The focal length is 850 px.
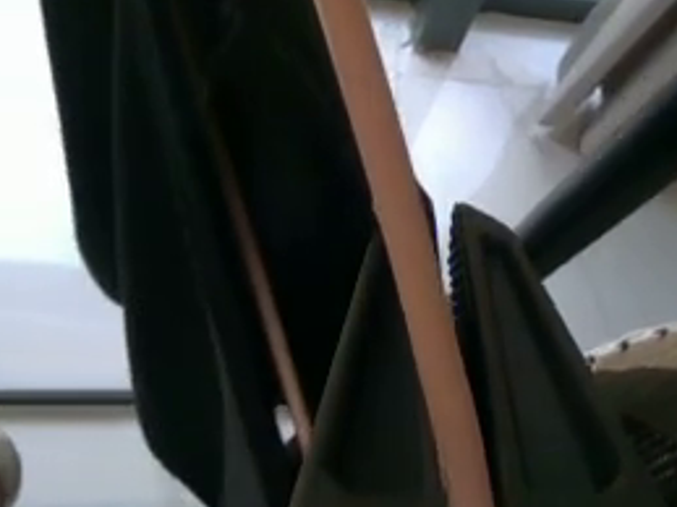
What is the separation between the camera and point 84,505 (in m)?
1.144

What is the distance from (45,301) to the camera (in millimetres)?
1182

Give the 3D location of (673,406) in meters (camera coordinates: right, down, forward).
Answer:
(0.433, 0.197, 1.073)

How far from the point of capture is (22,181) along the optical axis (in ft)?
3.946

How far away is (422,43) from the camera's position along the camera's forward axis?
1.362 m

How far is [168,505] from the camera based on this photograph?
1.160 metres

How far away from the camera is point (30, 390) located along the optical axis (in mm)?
1154

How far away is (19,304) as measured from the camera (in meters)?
1.175

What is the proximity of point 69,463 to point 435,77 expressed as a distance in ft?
2.616

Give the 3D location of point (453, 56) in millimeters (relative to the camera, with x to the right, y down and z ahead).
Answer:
(189, -322, 1371)

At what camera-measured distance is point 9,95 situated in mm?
1212

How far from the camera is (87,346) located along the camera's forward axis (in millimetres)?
1181

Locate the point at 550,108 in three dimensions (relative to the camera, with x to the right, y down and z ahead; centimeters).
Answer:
(34.6, -23.6, 136.1)
